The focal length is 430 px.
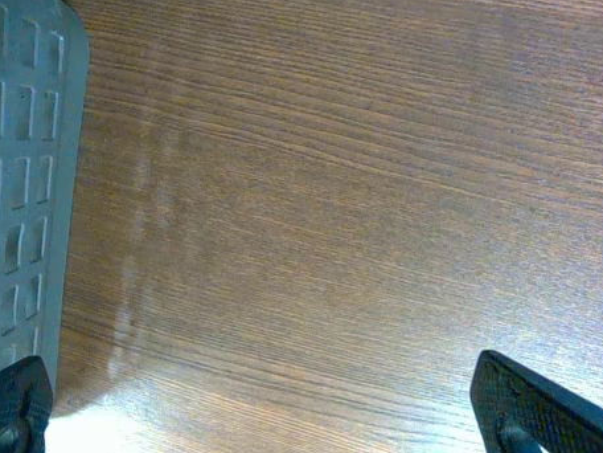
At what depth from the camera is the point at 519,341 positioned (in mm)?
278

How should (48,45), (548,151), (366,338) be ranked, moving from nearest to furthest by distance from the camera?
(48,45), (548,151), (366,338)

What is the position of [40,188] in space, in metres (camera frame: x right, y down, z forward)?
(-0.161, -0.023, 0.251)

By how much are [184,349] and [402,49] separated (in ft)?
0.807

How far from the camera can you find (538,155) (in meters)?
0.261

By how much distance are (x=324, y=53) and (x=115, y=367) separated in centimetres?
26.8

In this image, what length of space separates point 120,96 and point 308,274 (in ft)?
0.578

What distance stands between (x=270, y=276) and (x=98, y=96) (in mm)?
172

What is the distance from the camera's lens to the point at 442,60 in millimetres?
259

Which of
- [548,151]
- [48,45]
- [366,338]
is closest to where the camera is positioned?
[48,45]

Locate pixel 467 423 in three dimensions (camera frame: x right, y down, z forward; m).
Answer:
(0.108, 0.128, 0.289)

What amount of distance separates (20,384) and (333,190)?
0.716 ft

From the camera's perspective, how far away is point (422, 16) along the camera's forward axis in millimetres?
257

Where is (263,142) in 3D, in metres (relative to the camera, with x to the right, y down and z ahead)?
(-0.025, -0.054, 0.277)

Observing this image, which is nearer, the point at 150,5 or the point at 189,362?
the point at 150,5

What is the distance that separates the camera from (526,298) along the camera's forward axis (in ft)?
0.898

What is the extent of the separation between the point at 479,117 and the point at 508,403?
0.211 metres

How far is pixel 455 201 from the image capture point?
10.63 inches

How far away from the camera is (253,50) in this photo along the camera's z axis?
0.270 meters

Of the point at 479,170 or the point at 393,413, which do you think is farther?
the point at 393,413

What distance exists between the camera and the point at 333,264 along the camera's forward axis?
28.4cm

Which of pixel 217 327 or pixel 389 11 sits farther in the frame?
pixel 217 327

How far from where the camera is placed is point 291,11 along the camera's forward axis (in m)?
0.264
